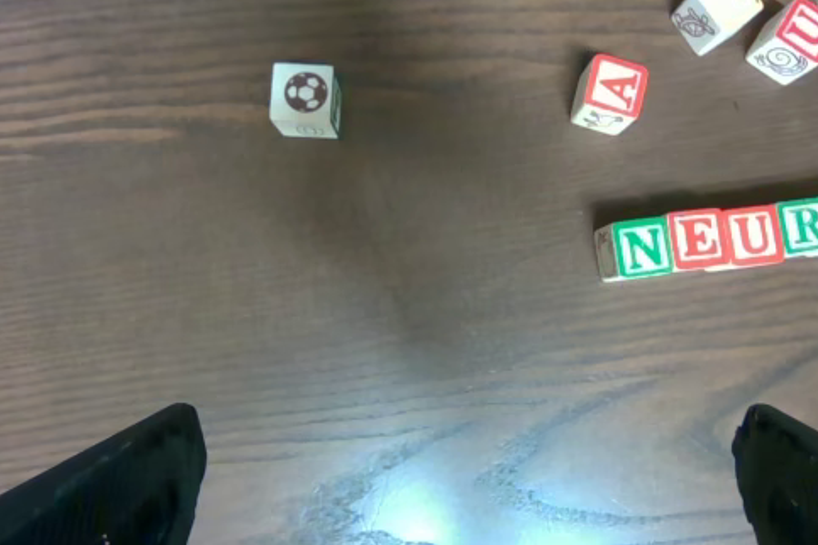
* **gripper lateral delta to the cube located at <722, 4>:** 14 centimeters right.
* **wrist-cam vertical offset from the gripper axis to the cube located at <722, 4>:** 6 centimeters up.
* **end effector to the cube located at <722, 4> axial:** 25 centimeters.
